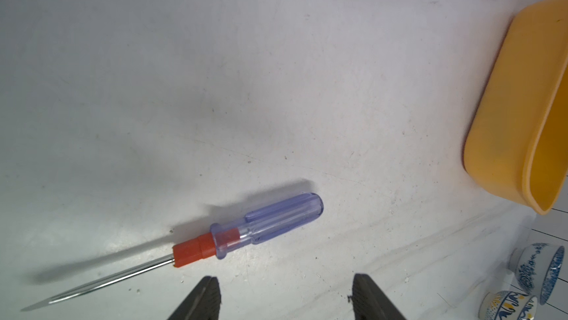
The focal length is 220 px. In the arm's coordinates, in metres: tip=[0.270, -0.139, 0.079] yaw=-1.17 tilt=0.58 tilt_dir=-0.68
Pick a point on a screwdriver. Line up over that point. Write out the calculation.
Screwdriver: pixel (189, 250)
Where the gripper would land: (234, 226)
Error right in the image ≈ -0.028 m
Error up in the image ≈ -0.007 m
Image right, in the arm's axes = (cos(yaw), sin(yaw)) = (cos(-1.17), sin(-1.17)) = (0.390, -0.921)
Image up, in the arm's axes = (-sin(yaw), cos(yaw)) = (0.921, 0.390)
Move = error right * image right + error up * image up = -0.028 * (0.390, -0.921) + (-0.007) * (0.921, 0.390) = (-0.017, 0.023) m
Goal = tip + move = (0.270, -0.139) + (-0.017, 0.023) = (0.253, -0.116) m
Distance to move = sqrt((-0.017)^2 + 0.023^2) = 0.029 m
Already lined up (within 0.02 m)? 0.029 >= 0.02, so no
